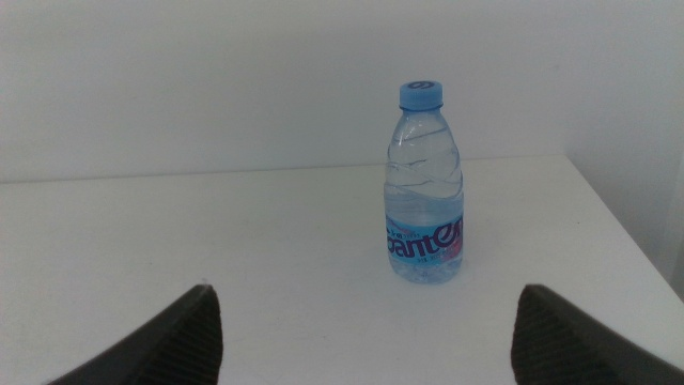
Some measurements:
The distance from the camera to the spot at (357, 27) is 558 mm.
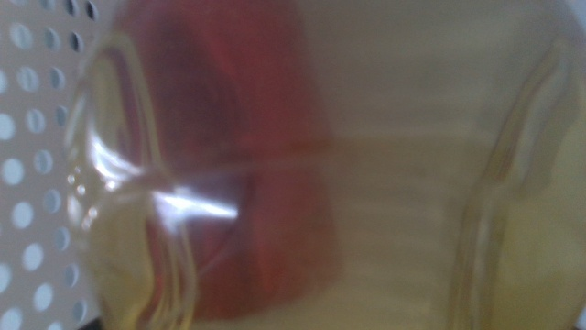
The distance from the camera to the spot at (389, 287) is 203 mm.
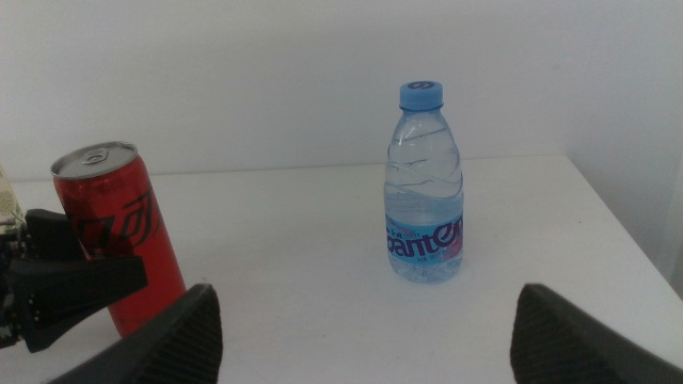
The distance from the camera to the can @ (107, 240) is 293 mm.
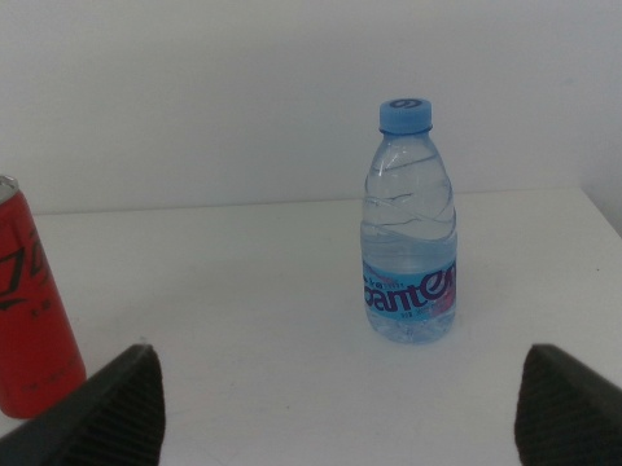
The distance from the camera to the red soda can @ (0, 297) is 325 mm.
